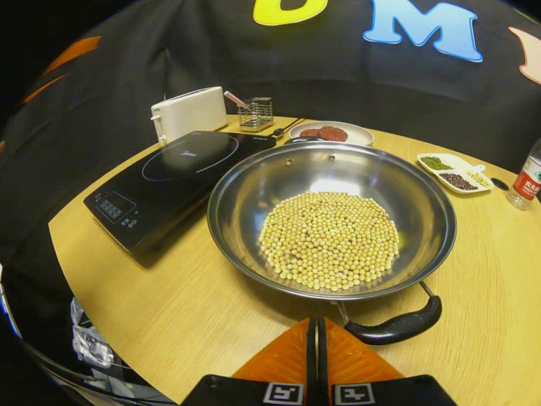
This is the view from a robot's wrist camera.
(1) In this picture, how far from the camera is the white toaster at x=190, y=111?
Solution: Approximately 22.0 inches
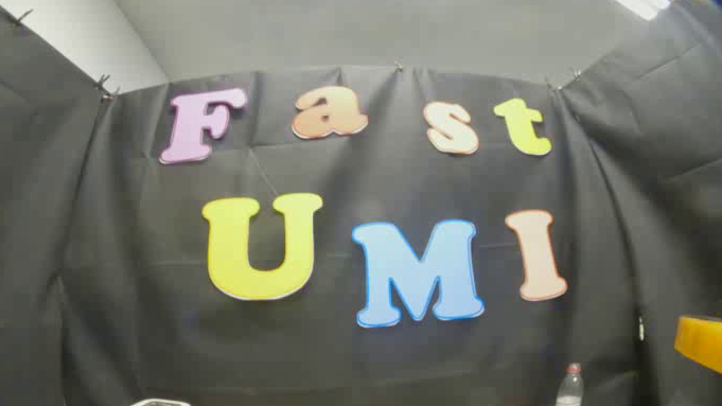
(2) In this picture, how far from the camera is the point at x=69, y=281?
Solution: Approximately 31.1 inches
